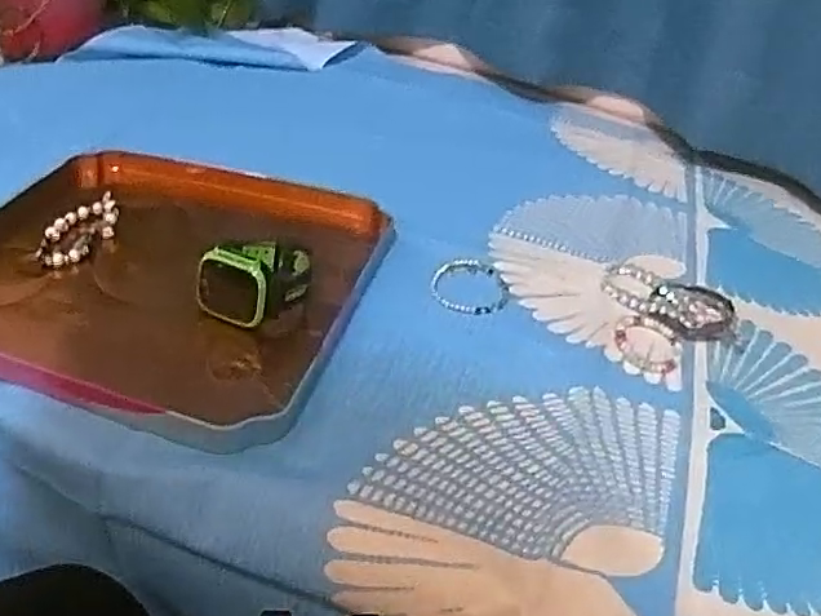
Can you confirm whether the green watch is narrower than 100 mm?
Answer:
yes
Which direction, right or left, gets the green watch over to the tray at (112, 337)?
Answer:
left
